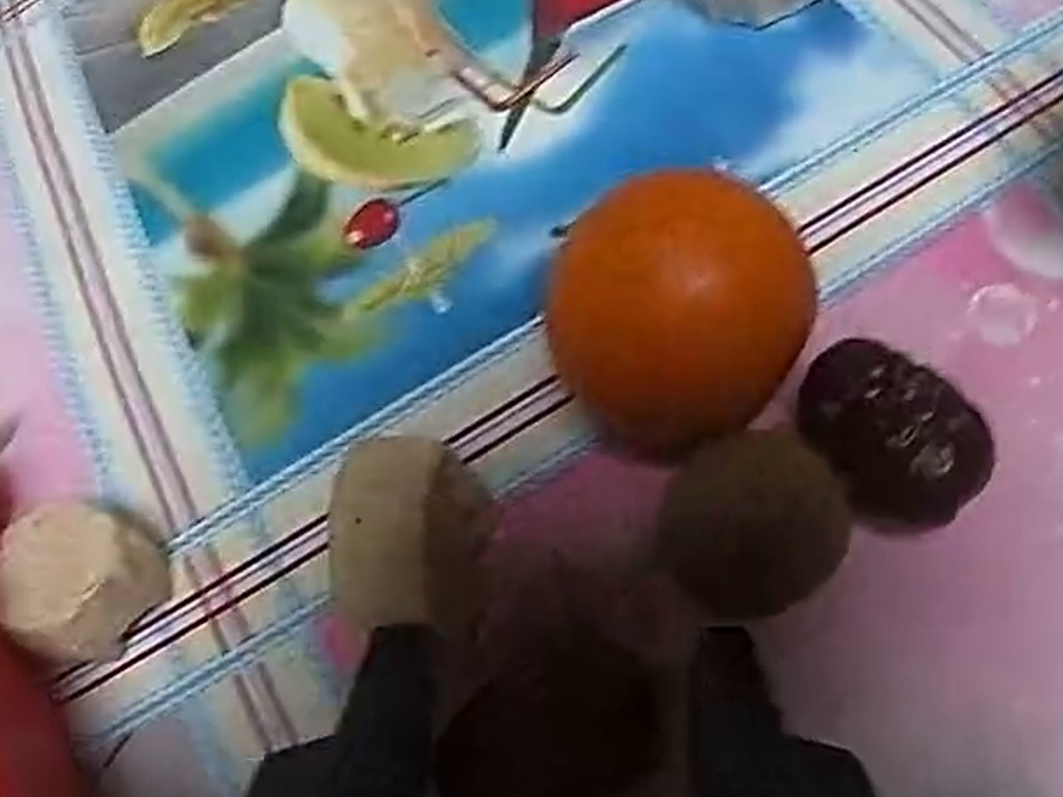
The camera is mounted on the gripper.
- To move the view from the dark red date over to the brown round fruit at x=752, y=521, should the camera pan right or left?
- right
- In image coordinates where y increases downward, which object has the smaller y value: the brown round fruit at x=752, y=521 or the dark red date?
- the brown round fruit
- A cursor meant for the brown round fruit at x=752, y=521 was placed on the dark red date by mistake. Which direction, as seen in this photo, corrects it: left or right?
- right
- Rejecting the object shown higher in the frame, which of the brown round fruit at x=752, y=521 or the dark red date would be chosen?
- the dark red date
